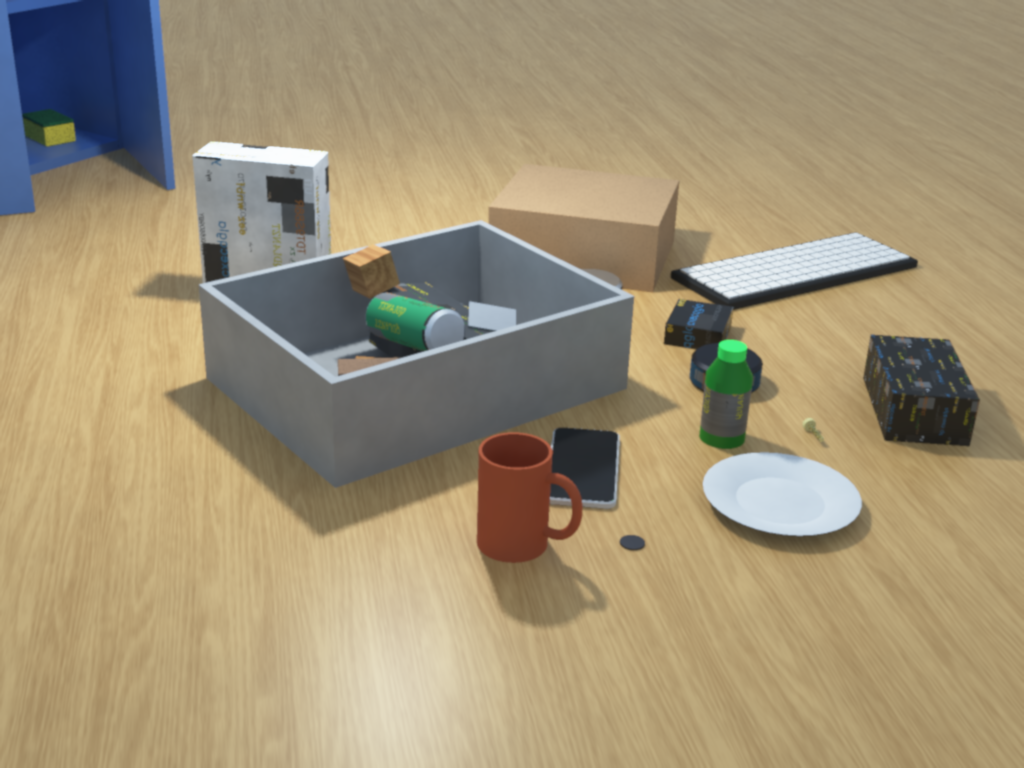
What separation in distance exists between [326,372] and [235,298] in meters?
0.268

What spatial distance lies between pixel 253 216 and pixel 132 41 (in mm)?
637

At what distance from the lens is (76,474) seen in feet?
4.429

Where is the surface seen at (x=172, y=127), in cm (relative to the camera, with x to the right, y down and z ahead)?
(-64.0, -48.4, 246.8)

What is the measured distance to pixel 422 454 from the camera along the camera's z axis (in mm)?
1399

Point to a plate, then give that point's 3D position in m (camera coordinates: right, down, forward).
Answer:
(782,493), at (0.280, 0.113, 1.353)

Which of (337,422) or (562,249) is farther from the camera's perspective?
(562,249)

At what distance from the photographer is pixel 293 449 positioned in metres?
1.402

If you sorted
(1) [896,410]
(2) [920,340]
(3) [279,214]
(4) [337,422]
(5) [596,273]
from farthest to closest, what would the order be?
(5) [596,273]
(3) [279,214]
(2) [920,340]
(1) [896,410]
(4) [337,422]

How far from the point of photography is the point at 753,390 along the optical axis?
155.6 cm

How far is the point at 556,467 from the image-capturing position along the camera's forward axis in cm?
137.7

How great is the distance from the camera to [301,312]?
1.587m

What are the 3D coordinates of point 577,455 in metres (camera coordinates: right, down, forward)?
(0.070, 0.077, 1.401)

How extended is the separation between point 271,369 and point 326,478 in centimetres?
13.7

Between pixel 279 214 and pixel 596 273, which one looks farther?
pixel 596 273

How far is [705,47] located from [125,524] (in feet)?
7.664

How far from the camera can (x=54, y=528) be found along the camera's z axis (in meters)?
1.261

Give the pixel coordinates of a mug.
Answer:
[519,498]

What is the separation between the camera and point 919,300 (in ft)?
6.014
